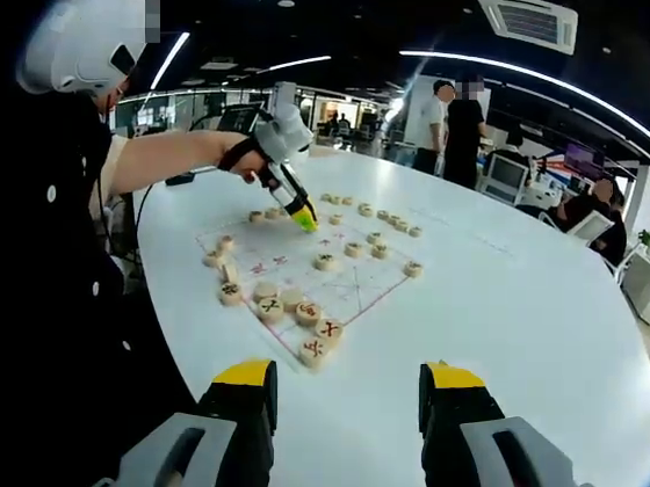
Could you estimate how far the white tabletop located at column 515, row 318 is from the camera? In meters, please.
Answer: 0.251 m.
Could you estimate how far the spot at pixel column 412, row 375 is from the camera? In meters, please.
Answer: 0.189 m.
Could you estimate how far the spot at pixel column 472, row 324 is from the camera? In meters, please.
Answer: 0.246 m.
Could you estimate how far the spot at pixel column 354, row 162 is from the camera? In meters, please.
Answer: 1.062 m.
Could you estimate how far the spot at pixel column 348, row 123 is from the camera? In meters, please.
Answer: 5.031 m.
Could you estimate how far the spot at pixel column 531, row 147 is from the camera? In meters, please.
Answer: 3.252 m.
